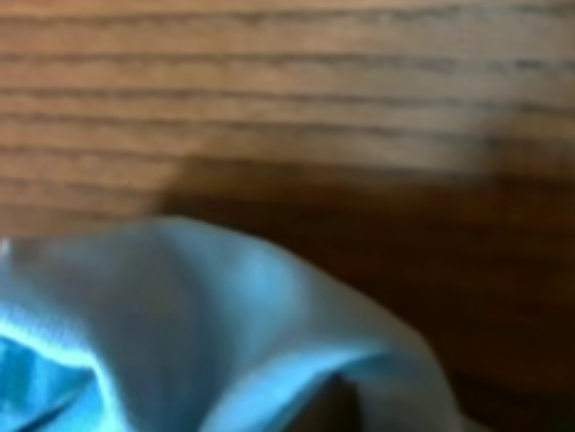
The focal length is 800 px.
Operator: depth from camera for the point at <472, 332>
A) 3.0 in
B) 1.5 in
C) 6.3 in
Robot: C
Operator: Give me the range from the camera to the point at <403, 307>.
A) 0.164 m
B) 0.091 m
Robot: A
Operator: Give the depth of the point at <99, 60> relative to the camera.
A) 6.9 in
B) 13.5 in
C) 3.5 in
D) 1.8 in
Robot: A
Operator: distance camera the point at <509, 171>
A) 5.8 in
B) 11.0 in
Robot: A
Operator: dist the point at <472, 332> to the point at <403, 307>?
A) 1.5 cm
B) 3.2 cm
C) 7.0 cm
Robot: A
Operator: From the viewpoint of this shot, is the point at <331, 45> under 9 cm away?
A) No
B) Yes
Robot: A
